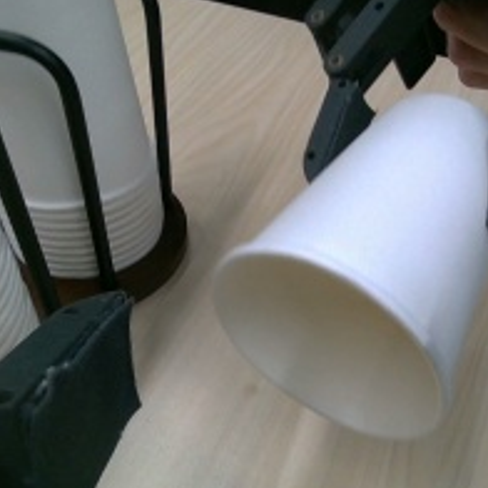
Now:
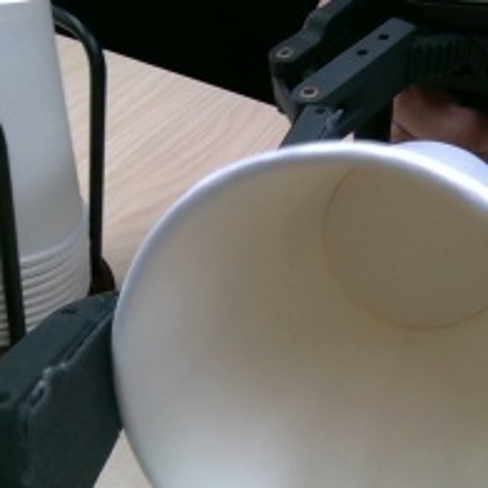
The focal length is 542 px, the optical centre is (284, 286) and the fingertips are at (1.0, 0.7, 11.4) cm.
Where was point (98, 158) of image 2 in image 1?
[160, 100]
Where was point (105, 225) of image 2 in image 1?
[173, 163]
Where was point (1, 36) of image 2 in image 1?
out of view
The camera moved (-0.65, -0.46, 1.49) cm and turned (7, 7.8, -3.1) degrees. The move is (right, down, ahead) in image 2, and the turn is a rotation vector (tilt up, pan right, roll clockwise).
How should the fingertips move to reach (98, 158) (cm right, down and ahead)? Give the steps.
Match in image 1: (160, 100)
Lens distortion: small
With the camera's turn undone = (160, 100) rotated by (-7, -7.8, 3.1) degrees = (94, 157)
Disparity in x = 94 − 98 = -4 px, too small to triangulate
Depth by eye ≈ 23.7 cm
Right of the camera = (x − centre x) × depth ÷ focal length = (98 − 284) × 23.7 ÷ 542 = -8.1 cm
Down from the camera = (y − centre y) × depth ÷ focal length = (158 − 286) × 23.7 ÷ 542 = -5.6 cm
Offset = (right, down, depth) − fingertips = (-8.1, -5.6, 23.7) − (1.0, 0.7, 11.4) = (-9.1, -6.3, 12.3) cm
Between the fingers? no
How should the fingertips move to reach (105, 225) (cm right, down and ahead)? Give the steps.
Match in image 1: (173, 163)
Lens distortion: small
With the camera's turn undone = (173, 163) rotated by (-7, -7.8, 3.1) degrees = (102, 220)
Disparity in y = 220 − 225 = -5 px, too small to triangulate
Depth by eye ≈ 32.4 cm
Right of the camera = (x − centre x) × depth ÷ focal length = (105 − 284) × 32.4 ÷ 542 = -10.7 cm
Down from the camera = (y − centre y) × depth ÷ focal length = (225 − 286) × 32.4 ÷ 542 = -3.6 cm
Offset = (right, down, depth) − fingertips = (-10.7, -3.6, 32.4) − (1.0, 0.7, 11.4) = (-11.7, -4.3, 21.0) cm
Between the fingers? no
